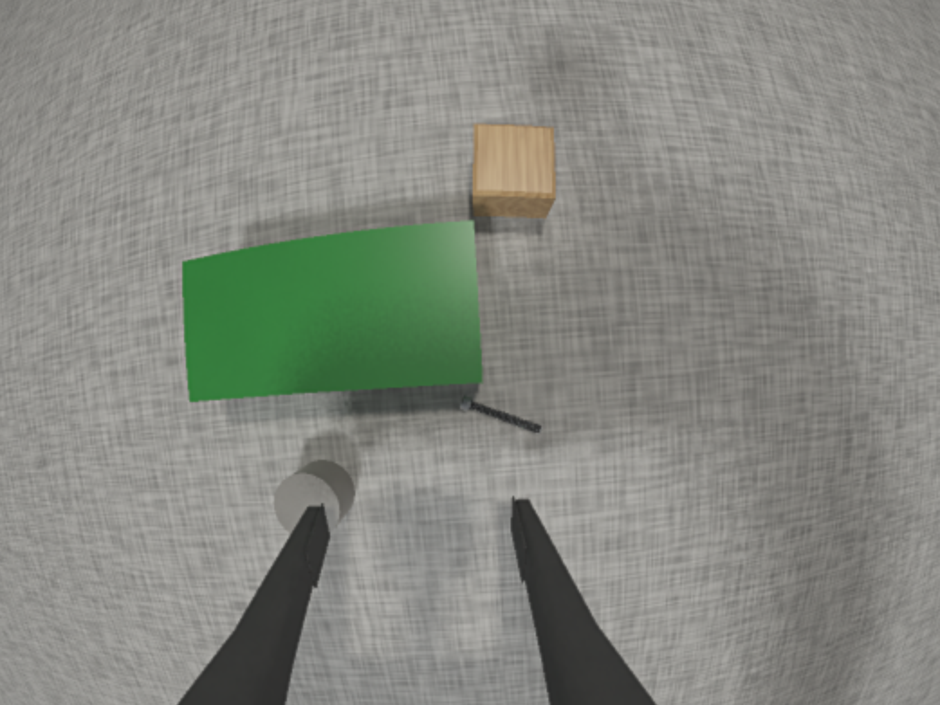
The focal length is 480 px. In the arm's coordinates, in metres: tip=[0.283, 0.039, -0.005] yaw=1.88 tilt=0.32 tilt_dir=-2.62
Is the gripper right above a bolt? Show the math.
Bolt: at (500, 415)
Spot straight below the gripper: (430, 484)
Gap right in the picture ≈ 0.029 m
Gap up in the picture ≈ 0.028 m
Picture right, in the arm's axes = (cos(yaw), sin(yaw)) = (cos(1.88), sin(1.88)) = (-0.304, 0.953)
Picture up, in the arm's axes = (-sin(yaw), cos(yaw)) = (-0.953, -0.304)
Move = gap right × picture right + gap up × picture up = 0.029 × (-0.304, 0.953) + 0.028 × (-0.953, -0.304) = (-0.036, 0.019) m
Goal = tip + move = (0.283, 0.039) + (-0.036, 0.019) = (0.247, 0.058) m
Length of the move = √((-0.036)² + 0.019²) = 0.041 m
Lined up (within 0.02 m)? 0.041 ≥ 0.02, so no
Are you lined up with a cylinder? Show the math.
Cylinder: at (314, 489)
Spot straight below the gripper: (430, 484)
Gap right in the picture ≈ -0.040 m
Gap up in the picture ≈ 0.006 m
Picture right, in the arm's axes = (cos(yaw), sin(yaw)) = (cos(1.88), sin(1.88)) = (-0.304, 0.953)
Picture up, in the arm's axes = (-sin(yaw), cos(yaw)) = (-0.953, -0.304)
Move = gap right × picture right + gap up × picture up = -0.040 × (-0.304, 0.953) + 0.006 × (-0.953, -0.304) = (0.006, -0.040) m
Goal = tip + move = (0.283, 0.039) + (0.006, -0.040) = (0.289, -0.001) m
Length of the move = √(0.006² + (-0.040)²) = 0.040 m
Lined up (within 0.02 m)? 0.040 ≥ 0.02, so no
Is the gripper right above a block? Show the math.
Block: at (334, 314)
Spot straight below the gripper: (430, 484)
Gap right in the picture ≈ -0.023 m
Gap up in the picture ≈ 0.065 m
Picture right, in the arm's axes = (cos(yaw), sin(yaw)) = (cos(1.88), sin(1.88)) = (-0.304, 0.953)
Picture up, in the arm's axes = (-sin(yaw), cos(yaw)) = (-0.953, -0.304)
Move = gap right × picture right + gap up × picture up = -0.023 × (-0.304, 0.953) + 0.065 × (-0.953, -0.304) = (-0.055, -0.042) m
Goal = tip + move = (0.283, 0.039) + (-0.055, -0.042) = (0.228, -0.003) m
Length of the move = √((-0.055)² + (-0.042)²) = 0.069 m
Lined up (within 0.02 m)? 0.069 ≥ 0.02, so no
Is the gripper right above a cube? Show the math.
Cube: at (513, 170)
Spot straight below the gripper: (430, 484)
Gap right in the picture ≈ 0.035 m
Gap up in the picture ≈ 0.114 m
Picture right, in the arm's axes = (cos(yaw), sin(yaw)) = (cos(1.88), sin(1.88)) = (-0.304, 0.953)
Picture up, in the arm's axes = (-sin(yaw), cos(yaw)) = (-0.953, -0.304)
Move = gap right × picture right + gap up × picture up = 0.035 × (-0.304, 0.953) + 0.114 × (-0.953, -0.304) = (-0.119, -0.001) m
Goal = tip + move = (0.283, 0.039) + (-0.119, -0.001) = (0.164, 0.038) m
Length of the move = √((-0.119)² + (-0.001)²) = 0.119 m
Lined up (within 0.02 m)? 0.119 ≥ 0.02, so no
